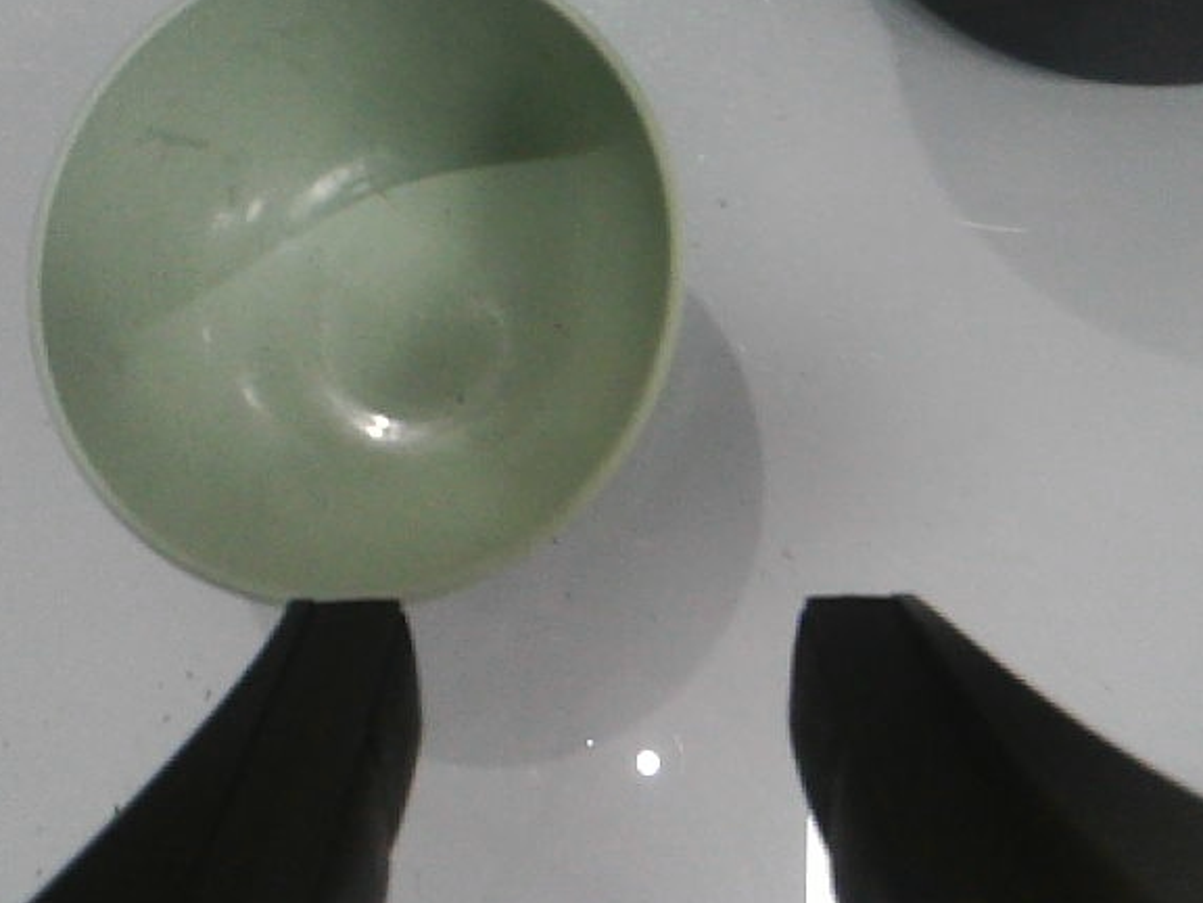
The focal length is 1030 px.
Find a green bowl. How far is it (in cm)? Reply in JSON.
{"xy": [358, 281], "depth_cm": 27.0}
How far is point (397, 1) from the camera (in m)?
0.23
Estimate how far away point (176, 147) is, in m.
0.24
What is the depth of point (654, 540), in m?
0.25
